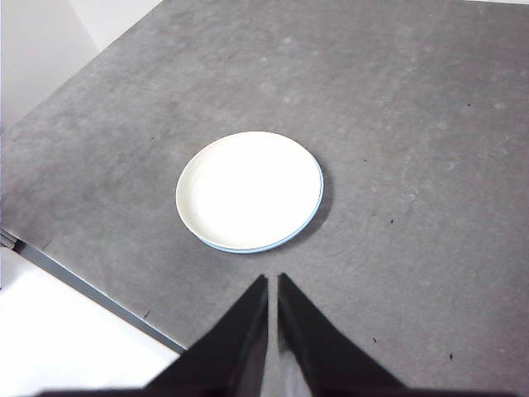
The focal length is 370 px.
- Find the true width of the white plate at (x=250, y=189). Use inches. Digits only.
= 7.6
